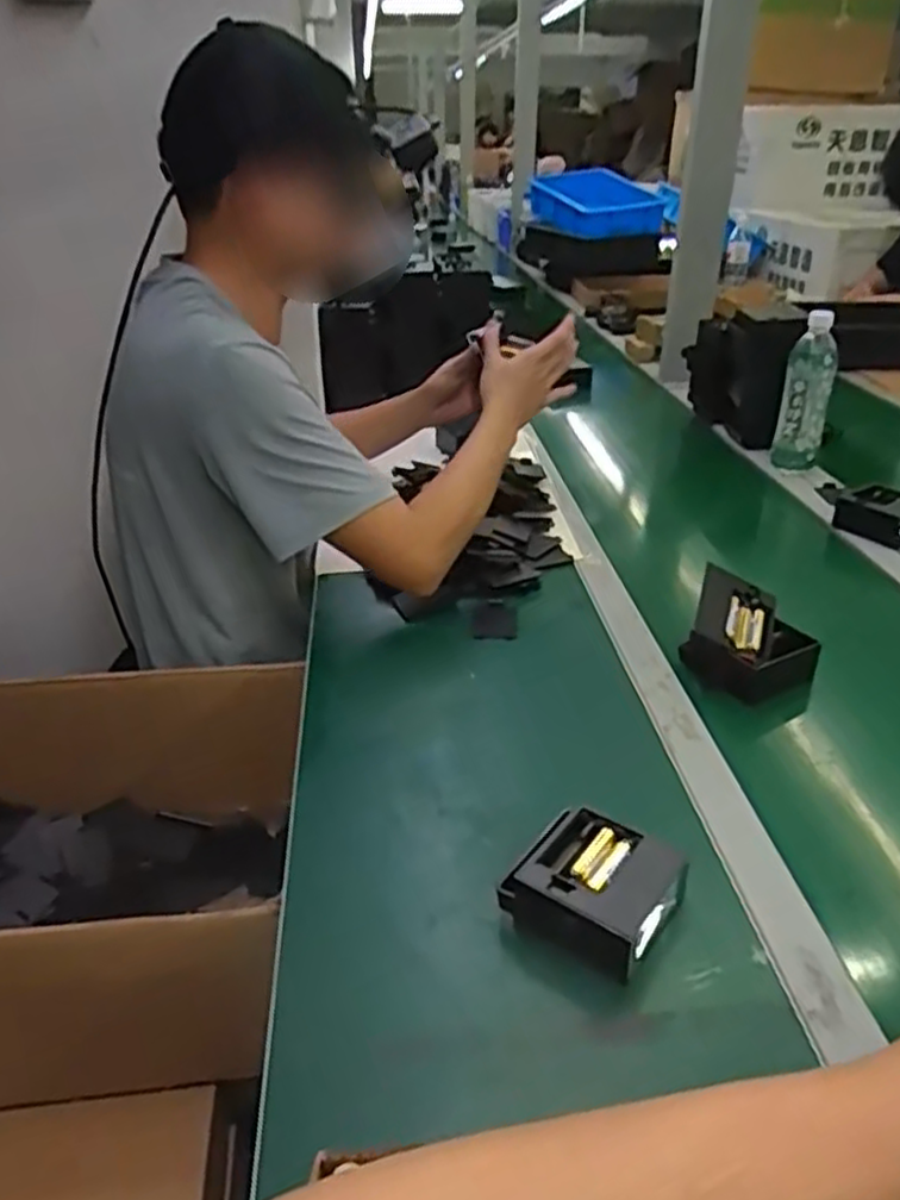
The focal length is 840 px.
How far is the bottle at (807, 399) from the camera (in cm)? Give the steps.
Edge pixels: (823, 309), (792, 470)
Real size ≈ 23.9 cm
Size in the image = √((823 - 792)² + (470 - 309)²) = 164 px
Distance from the camera = focal length · real size / size in the image = 840 · 23.9 / 164 = 122.4 cm
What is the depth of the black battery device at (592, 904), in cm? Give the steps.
Edge pixels: (526, 852), (665, 925)
Real size ≈ 10.0 cm
Size in the image = √((665 - 526)² + (925 - 852)²) = 157 px
Distance from the camera = focal length · real size / size in the image = 840 · 10.0 / 157 = 53.5 cm
